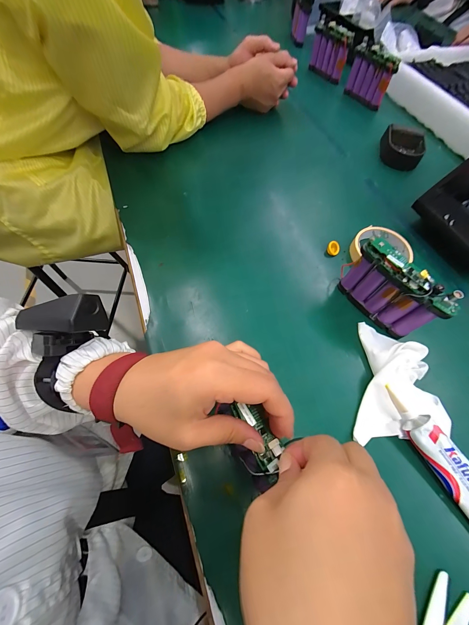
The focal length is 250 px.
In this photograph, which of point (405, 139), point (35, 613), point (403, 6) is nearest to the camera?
point (35, 613)

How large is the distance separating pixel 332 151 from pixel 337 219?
0.663 feet

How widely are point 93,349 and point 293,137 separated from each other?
60.9 centimetres

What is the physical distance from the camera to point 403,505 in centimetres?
25.9

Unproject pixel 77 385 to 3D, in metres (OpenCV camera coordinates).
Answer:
(-0.114, 0.053, 0.184)

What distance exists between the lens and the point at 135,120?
0.397 m

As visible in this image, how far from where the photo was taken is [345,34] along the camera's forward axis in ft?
1.989

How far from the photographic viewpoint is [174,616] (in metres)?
0.342

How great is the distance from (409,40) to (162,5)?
79.5cm

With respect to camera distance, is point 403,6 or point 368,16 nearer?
point 368,16

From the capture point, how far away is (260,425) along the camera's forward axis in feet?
0.631

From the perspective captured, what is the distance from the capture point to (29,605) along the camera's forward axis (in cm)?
14.2

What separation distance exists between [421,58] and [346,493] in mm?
1009

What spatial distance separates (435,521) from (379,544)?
23.3 centimetres

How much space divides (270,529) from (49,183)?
0.536m

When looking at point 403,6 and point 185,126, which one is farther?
point 403,6

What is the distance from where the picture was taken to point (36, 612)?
0.143 m

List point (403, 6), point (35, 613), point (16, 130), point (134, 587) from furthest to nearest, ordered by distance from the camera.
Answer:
point (403, 6) → point (16, 130) → point (134, 587) → point (35, 613)

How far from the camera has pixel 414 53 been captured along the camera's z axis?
651 millimetres

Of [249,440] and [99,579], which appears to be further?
[99,579]

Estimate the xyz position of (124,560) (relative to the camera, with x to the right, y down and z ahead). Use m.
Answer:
(-0.137, 0.307, 0.313)

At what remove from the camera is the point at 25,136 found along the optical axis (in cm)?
37.8

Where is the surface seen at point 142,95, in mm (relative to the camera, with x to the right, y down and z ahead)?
(-136, -321, 374)
